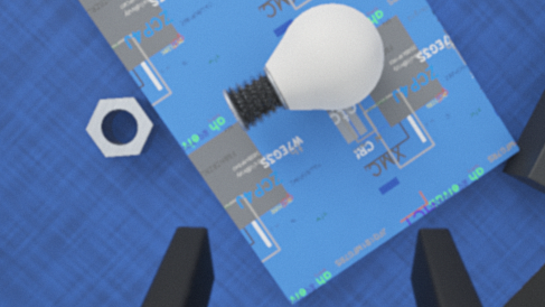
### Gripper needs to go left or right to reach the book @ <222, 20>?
Left

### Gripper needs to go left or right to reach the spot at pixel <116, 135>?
Left

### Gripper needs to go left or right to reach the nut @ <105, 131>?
Left

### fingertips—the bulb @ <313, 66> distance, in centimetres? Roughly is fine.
12 cm

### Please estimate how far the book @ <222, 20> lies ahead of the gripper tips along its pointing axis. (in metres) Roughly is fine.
0.18 m

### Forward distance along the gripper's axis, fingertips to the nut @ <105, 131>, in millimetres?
151 mm

